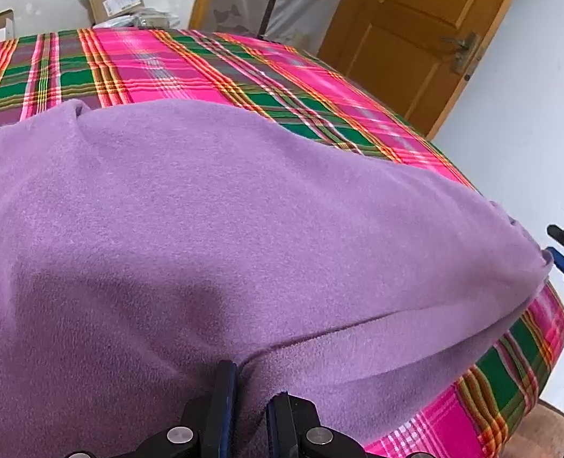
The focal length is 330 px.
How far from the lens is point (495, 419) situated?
0.15 m

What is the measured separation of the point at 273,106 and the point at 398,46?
1255mm

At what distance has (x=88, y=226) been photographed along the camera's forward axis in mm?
117

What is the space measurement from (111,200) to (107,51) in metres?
0.37

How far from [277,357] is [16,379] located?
0.10 m

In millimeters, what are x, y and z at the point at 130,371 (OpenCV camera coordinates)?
(-53, 49, 100)

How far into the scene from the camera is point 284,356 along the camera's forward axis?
118 mm

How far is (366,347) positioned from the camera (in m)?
0.14

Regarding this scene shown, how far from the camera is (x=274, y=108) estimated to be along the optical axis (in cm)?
34.2

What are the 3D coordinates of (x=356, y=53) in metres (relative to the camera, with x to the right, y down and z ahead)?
(0.396, -0.922, 1.522)

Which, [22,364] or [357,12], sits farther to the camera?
[357,12]

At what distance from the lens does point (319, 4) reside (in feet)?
5.32

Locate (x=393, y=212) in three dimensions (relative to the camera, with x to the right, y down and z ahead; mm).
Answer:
(73, -13, 211)

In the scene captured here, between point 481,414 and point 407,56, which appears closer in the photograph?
point 481,414

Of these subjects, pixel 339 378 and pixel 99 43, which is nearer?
pixel 339 378

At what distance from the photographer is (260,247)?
0.15 metres

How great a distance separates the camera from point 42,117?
0.14 metres

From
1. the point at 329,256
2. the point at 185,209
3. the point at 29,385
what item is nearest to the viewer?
the point at 29,385

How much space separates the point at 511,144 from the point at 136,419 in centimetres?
142.4

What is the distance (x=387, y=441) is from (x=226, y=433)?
0.301ft

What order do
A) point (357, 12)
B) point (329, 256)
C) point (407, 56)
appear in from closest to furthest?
point (329, 256)
point (407, 56)
point (357, 12)

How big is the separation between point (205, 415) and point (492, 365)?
201 millimetres

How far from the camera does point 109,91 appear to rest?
27.2cm
